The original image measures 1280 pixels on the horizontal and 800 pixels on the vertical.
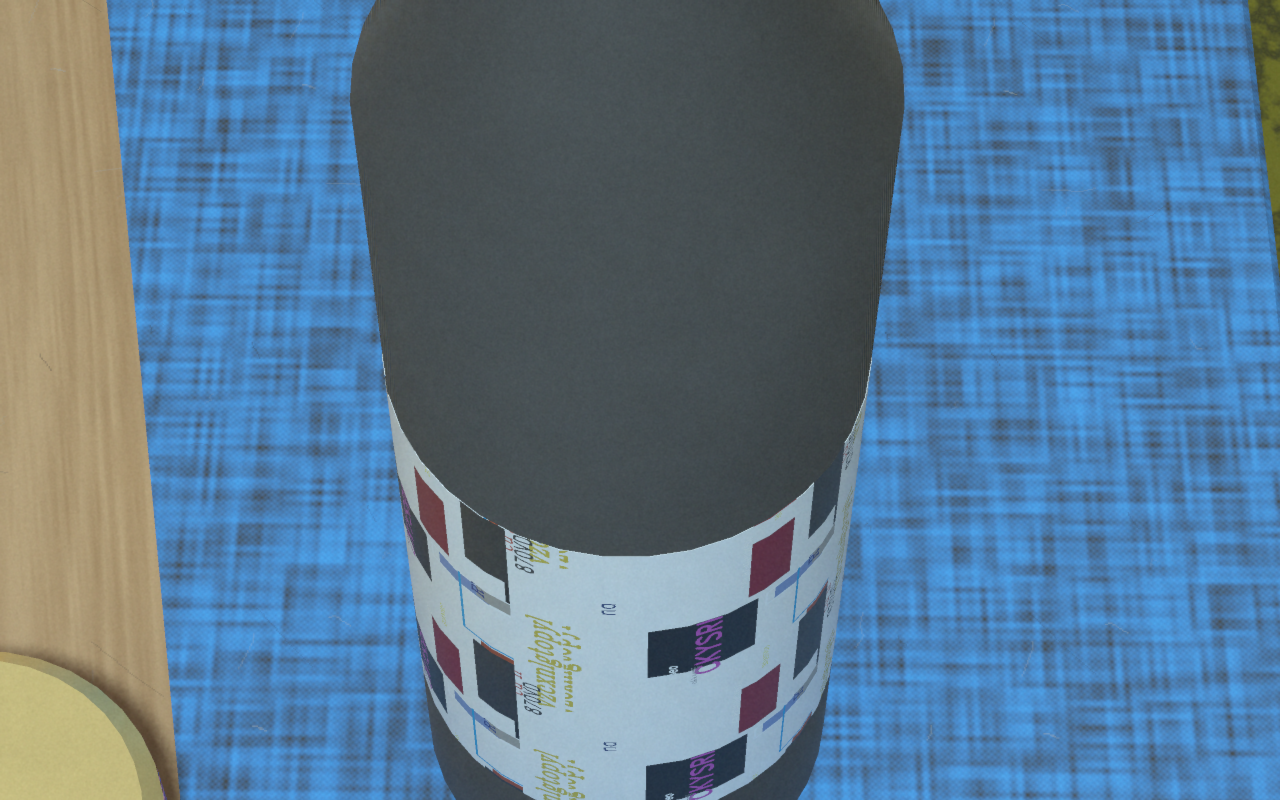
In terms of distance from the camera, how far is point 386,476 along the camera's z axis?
0.724 metres

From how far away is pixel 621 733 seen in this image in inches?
23.69

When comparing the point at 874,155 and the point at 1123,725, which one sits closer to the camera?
the point at 874,155

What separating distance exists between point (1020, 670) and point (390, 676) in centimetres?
14.1

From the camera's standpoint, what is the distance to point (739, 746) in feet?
2.041

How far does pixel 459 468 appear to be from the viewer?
53.4 centimetres

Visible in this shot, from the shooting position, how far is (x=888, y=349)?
0.742 metres

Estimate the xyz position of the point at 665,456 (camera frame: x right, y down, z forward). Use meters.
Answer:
(0.004, 0.009, 0.509)

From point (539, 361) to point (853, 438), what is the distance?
89 millimetres

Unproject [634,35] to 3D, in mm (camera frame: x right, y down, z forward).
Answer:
(-1, -52, 447)

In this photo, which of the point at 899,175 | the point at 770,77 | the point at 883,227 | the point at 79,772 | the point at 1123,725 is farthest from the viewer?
the point at 899,175

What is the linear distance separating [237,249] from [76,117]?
5.8 centimetres

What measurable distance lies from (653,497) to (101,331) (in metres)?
0.260

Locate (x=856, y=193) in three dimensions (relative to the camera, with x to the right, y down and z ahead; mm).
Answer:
(33, -32, 480)

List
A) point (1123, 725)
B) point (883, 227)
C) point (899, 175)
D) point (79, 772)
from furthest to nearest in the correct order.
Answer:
point (899, 175), point (1123, 725), point (79, 772), point (883, 227)

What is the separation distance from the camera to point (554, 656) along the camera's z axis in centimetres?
57.7

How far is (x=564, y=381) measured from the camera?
49.0 centimetres

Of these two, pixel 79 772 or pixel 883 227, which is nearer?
pixel 883 227

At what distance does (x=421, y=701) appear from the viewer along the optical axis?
695mm

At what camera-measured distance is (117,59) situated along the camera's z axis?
0.784 m

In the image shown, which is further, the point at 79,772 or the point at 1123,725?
the point at 1123,725

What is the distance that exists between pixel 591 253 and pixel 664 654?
0.419ft

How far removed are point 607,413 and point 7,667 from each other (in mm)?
215
